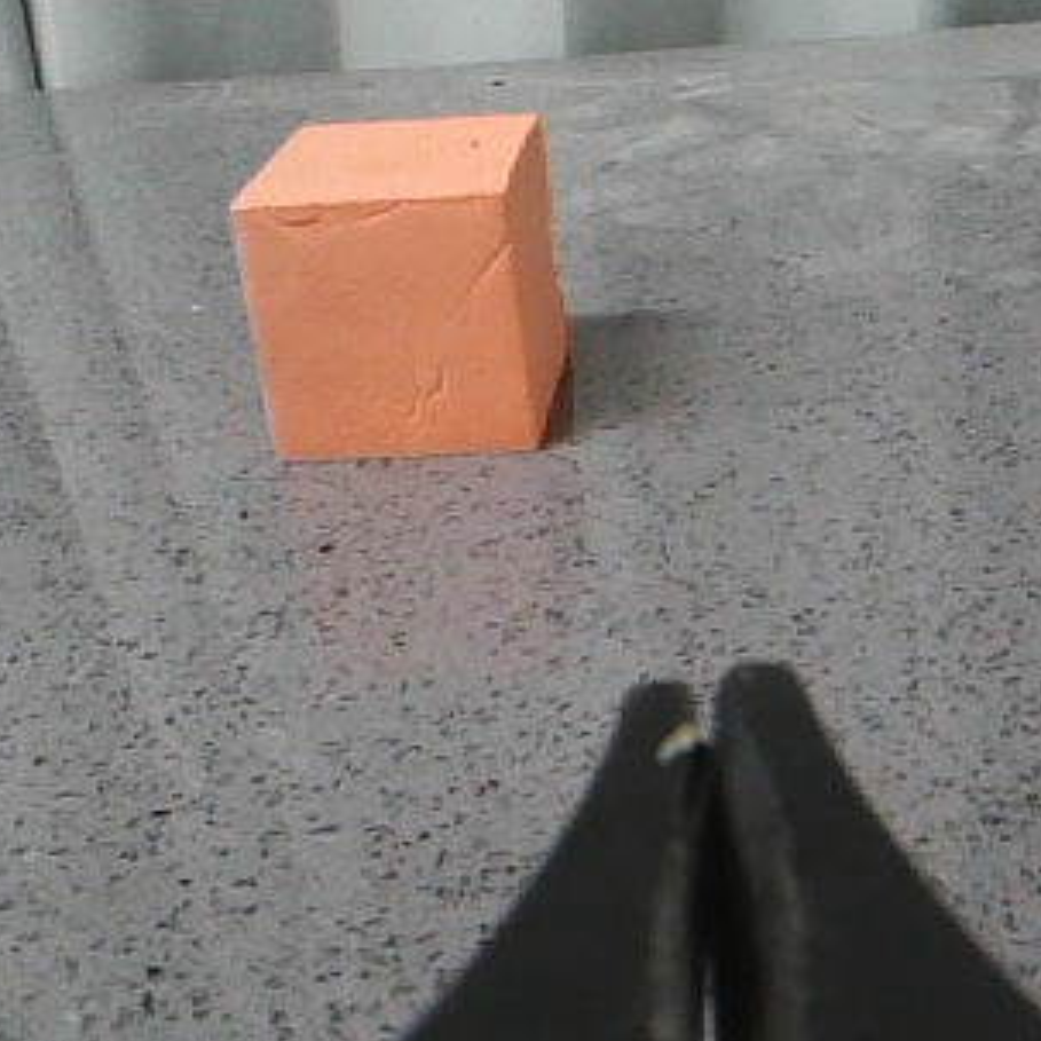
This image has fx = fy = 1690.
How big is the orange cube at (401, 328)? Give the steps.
Real span ≈ 8.2 cm
Endpoints: (389, 120), (409, 453)
Span in pixels = √((409 − 389)² + (453 − 120)²) = 334 px
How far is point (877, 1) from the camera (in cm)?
72.7
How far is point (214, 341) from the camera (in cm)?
45.6
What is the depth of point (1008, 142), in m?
0.57
